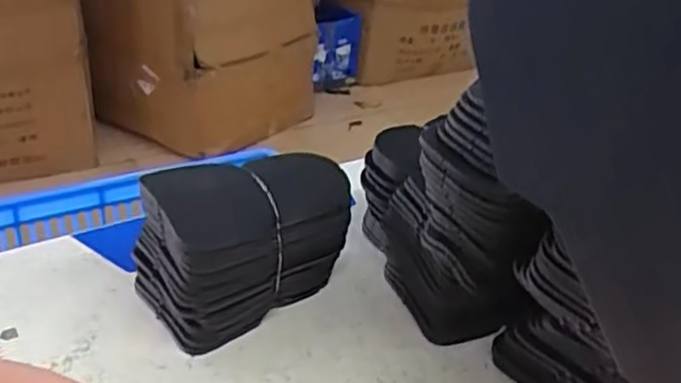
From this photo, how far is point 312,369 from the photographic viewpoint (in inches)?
19.79

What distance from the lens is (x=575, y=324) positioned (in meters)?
0.417

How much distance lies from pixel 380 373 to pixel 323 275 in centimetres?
10.0

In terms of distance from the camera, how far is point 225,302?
0.500 meters

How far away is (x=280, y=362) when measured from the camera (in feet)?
1.648

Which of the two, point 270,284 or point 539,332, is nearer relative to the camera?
point 539,332

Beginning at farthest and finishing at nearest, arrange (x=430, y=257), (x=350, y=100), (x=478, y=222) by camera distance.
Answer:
(x=350, y=100) > (x=430, y=257) > (x=478, y=222)

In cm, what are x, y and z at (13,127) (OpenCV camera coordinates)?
(-89.0, -17.5, 192.6)

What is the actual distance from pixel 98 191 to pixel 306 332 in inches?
21.52

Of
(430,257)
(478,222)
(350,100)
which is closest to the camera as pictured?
(478,222)

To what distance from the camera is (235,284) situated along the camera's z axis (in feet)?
1.631

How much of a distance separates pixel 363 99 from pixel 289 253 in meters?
2.447

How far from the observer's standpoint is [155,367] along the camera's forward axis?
0.498m

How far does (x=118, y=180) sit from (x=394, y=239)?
1.814 feet

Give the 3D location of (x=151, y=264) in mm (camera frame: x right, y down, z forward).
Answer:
(-141, 55, 528)

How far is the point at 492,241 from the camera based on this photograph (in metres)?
0.449

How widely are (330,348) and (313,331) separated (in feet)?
0.068

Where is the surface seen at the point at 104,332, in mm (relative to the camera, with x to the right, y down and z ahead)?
(-174, 104, 521)

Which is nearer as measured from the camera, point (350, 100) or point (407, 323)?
point (407, 323)

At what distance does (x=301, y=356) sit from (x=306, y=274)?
0.226 feet

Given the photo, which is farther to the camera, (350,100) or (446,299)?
(350,100)

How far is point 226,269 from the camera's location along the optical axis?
0.486 meters

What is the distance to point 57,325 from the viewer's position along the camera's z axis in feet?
1.720
